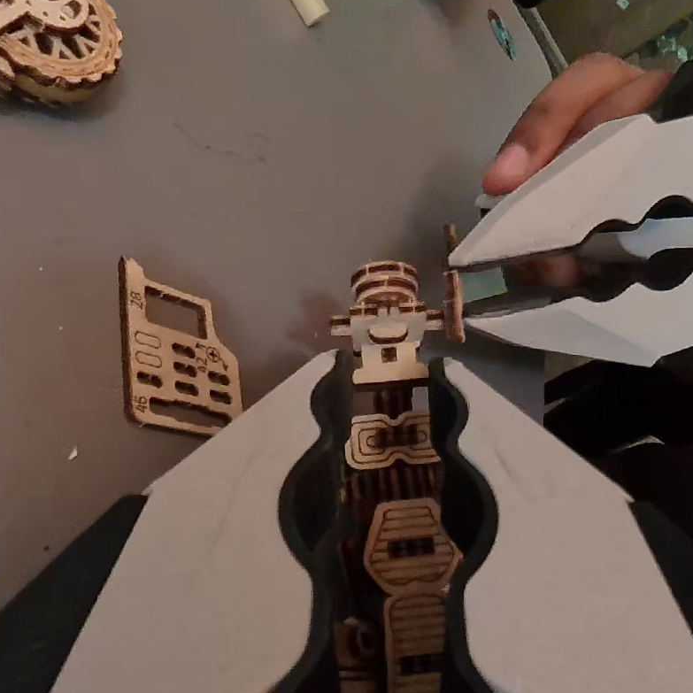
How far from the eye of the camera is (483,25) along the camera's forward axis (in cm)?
45.0

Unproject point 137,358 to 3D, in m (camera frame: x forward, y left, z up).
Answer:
(0.150, 0.042, -0.004)

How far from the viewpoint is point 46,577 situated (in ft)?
0.271

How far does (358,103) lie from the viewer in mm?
280

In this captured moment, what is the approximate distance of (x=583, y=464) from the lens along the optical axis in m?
0.097

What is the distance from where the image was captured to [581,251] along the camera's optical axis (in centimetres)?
22.6

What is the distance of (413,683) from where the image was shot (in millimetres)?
125

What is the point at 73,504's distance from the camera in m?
0.129

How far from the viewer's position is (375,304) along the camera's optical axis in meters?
0.142

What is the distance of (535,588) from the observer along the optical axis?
0.253 feet
